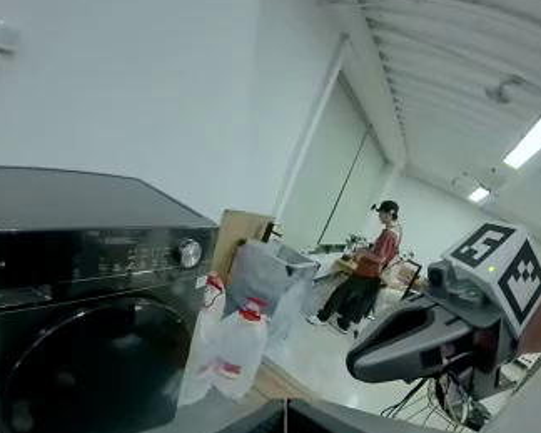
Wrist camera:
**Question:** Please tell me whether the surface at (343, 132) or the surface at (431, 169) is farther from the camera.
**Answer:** The surface at (431, 169).

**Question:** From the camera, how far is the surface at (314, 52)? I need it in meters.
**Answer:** About 1.86 m.

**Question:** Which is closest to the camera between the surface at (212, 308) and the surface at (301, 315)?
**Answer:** The surface at (212, 308).

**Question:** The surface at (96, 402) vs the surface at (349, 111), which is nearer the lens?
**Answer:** The surface at (96, 402).

